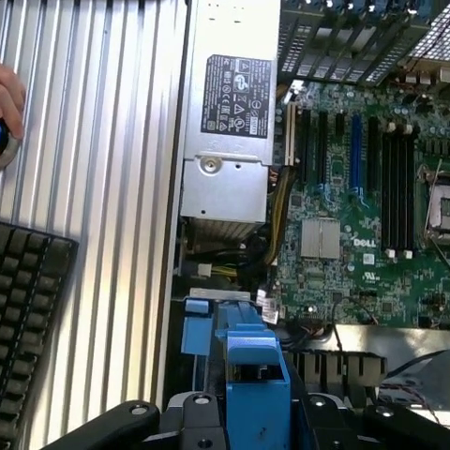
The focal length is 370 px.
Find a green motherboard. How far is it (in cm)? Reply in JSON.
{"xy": [404, 202], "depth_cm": 42.4}
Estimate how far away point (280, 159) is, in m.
0.42
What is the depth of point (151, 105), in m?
0.45
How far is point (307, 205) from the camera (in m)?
0.42
